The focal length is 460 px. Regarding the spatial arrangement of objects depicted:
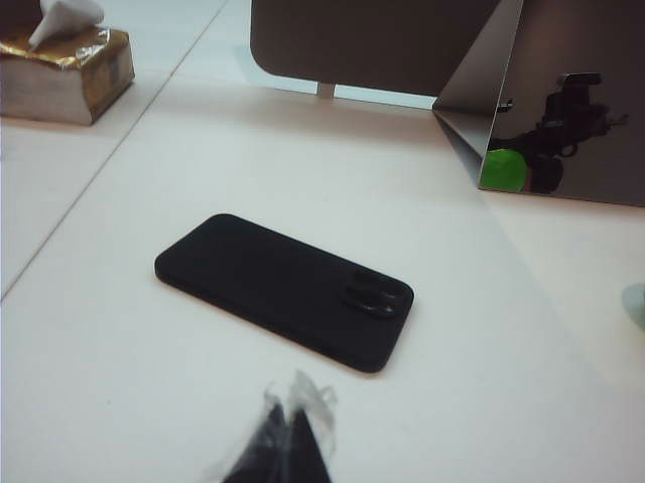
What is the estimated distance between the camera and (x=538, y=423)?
0.821 feet

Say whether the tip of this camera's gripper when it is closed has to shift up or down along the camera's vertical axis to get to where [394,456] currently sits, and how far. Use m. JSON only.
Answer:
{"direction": "down", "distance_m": 0.066}

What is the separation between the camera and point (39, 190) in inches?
14.10

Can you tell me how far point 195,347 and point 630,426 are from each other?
0.813ft

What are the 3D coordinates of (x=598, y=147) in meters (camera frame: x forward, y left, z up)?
(0.460, -0.267, 0.096)

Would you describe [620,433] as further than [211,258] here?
No

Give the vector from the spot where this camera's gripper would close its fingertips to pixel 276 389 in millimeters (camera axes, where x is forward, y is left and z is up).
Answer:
(149, 20, -41)

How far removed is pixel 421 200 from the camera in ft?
1.412

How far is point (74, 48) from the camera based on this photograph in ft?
1.468

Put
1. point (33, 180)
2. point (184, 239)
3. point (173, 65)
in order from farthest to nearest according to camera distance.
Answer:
1. point (173, 65)
2. point (33, 180)
3. point (184, 239)

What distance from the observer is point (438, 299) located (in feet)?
1.052

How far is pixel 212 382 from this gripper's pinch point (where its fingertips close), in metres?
0.161

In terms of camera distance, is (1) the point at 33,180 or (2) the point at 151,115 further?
(2) the point at 151,115

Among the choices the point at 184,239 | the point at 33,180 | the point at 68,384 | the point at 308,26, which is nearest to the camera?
the point at 68,384

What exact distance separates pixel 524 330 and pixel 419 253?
0.095 metres

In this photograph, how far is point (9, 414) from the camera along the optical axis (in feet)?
0.701

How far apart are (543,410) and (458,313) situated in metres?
0.078

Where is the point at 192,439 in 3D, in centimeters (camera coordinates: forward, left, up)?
(21.7, 6.5, -9.3)

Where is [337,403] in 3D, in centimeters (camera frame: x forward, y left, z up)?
(24.3, -0.3, -8.5)

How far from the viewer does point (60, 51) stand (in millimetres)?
436

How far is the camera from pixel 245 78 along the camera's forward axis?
630 millimetres

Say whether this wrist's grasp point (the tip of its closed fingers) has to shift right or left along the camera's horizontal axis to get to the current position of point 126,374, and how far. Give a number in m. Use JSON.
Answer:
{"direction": "left", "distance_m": 0.097}

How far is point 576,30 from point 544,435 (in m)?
0.362

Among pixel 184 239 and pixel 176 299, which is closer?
pixel 176 299

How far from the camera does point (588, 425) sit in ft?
0.831

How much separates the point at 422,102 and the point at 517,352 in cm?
46.2

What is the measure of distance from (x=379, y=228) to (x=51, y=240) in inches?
9.48
